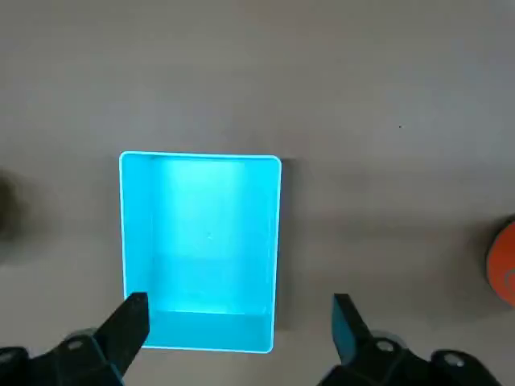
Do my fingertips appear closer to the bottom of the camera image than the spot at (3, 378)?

no

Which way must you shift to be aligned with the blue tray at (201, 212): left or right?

left

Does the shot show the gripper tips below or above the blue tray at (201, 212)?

below

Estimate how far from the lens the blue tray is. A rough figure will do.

58 cm

